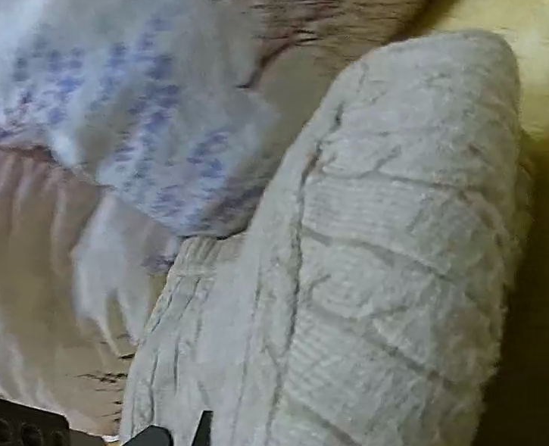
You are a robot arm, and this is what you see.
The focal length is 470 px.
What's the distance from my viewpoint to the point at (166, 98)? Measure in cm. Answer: 22.5cm
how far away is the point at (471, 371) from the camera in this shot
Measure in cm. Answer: 6.9cm
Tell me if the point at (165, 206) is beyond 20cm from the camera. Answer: yes
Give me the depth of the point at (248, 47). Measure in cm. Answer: 20.0cm
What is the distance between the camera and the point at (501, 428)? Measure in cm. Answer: 11.3cm
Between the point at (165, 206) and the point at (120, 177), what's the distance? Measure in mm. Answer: 34mm
